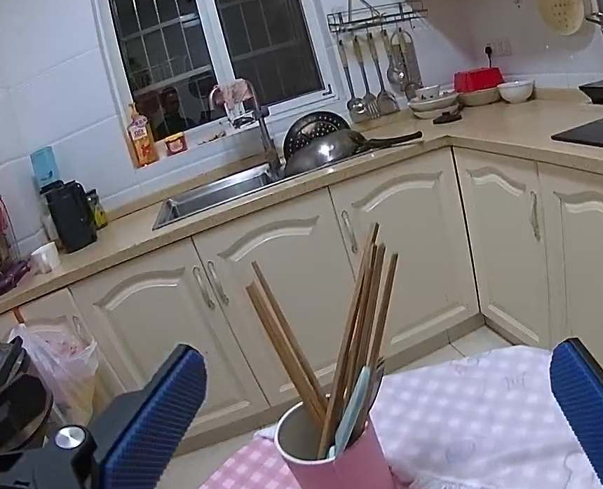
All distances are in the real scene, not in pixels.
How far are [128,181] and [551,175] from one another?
1.528 m

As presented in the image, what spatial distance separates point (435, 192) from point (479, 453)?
43.37 inches

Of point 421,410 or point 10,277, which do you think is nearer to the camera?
point 421,410

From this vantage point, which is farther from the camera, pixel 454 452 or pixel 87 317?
pixel 87 317

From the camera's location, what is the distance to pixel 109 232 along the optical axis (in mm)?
1473

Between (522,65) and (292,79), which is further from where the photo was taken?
(292,79)

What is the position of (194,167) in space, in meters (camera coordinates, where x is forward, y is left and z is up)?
(1.747, 0.450, 0.313)

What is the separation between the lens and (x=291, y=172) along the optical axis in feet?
4.754

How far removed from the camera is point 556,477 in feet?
0.971

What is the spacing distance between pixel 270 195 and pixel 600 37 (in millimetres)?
1224

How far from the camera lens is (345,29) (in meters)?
1.671

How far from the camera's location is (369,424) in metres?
0.318

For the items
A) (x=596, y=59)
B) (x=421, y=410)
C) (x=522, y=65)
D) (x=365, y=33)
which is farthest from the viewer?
(x=365, y=33)

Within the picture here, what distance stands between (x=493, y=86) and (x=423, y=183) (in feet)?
2.326

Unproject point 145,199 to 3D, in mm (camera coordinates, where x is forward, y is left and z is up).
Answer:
(1707, 650, 177)

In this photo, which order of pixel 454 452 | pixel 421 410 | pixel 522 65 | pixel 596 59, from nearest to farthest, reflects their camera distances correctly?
pixel 454 452
pixel 421 410
pixel 596 59
pixel 522 65

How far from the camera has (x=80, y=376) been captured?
1147mm

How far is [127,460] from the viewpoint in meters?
0.078

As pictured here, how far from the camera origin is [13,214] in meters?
1.395

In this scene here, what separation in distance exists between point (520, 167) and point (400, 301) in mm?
637

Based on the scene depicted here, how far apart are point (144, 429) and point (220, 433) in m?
1.523

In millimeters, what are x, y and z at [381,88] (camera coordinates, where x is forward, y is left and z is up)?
(1796, -339, 686)

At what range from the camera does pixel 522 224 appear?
1102 millimetres
